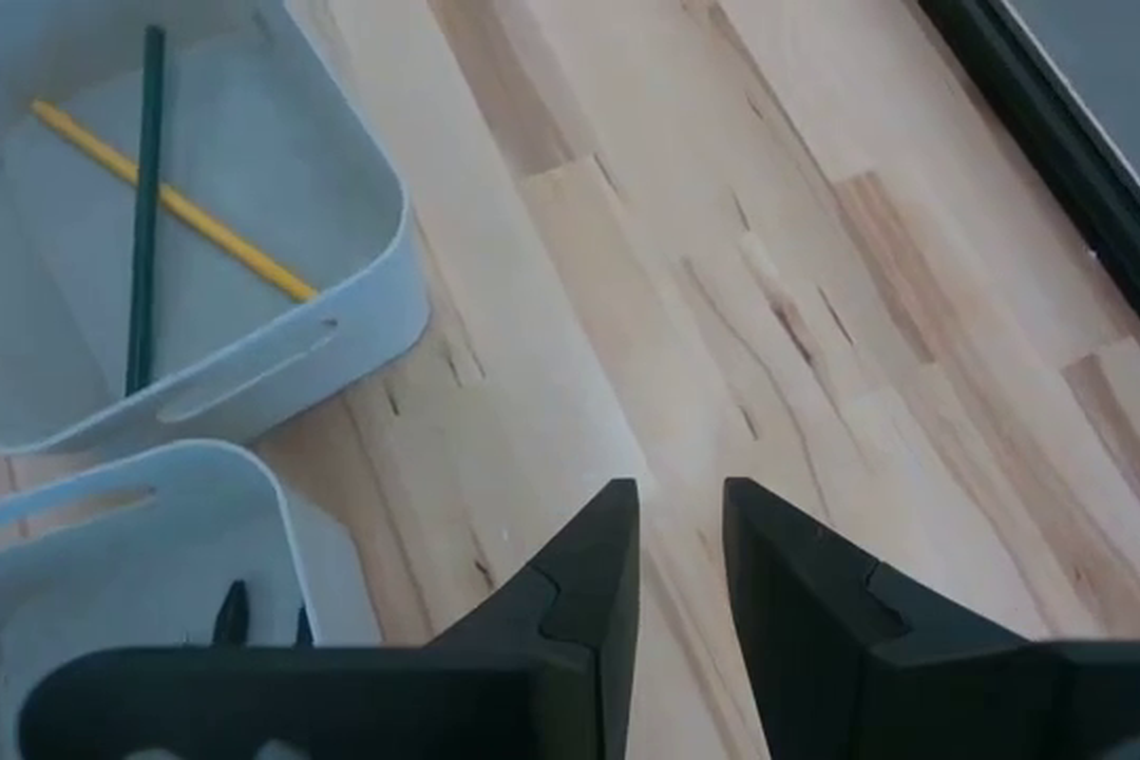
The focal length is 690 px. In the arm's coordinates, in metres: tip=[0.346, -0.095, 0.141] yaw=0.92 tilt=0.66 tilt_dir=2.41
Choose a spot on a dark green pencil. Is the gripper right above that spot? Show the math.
Dark green pencil: pixel (144, 212)
Spot straight below the gripper: (617, 554)
Error right in the picture ≈ -0.199 m
Error up in the picture ≈ 0.135 m
Picture right, in the arm's axes = (cos(yaw), sin(yaw)) = (cos(0.92), sin(0.92)) = (0.606, 0.796)
Picture up, in the arm's axes = (-sin(yaw), cos(yaw)) = (-0.796, 0.606)
Move = error right × picture right + error up × picture up = -0.199 × (0.606, 0.796) + 0.135 × (-0.796, 0.606) = (-0.228, -0.077) m
New position = tip + move = (0.346, -0.095) + (-0.228, -0.077) = (0.118, -0.172) m
Distance to move = √((-0.228)² + (-0.077)²) = 0.241 m
Lined up (within 0.02 m)? 0.241 ≥ 0.02, so no
